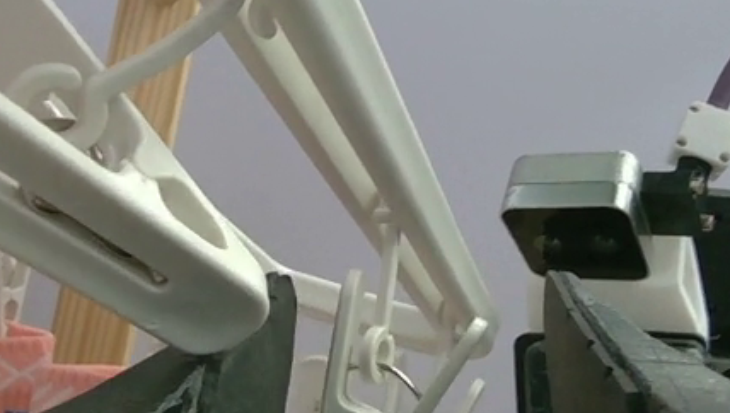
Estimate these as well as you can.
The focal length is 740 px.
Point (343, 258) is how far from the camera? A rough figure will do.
65 cm
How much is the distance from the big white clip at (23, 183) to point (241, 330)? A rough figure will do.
4 cm
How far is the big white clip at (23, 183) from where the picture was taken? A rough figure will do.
7 cm
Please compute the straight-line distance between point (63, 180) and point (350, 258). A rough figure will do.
58 cm
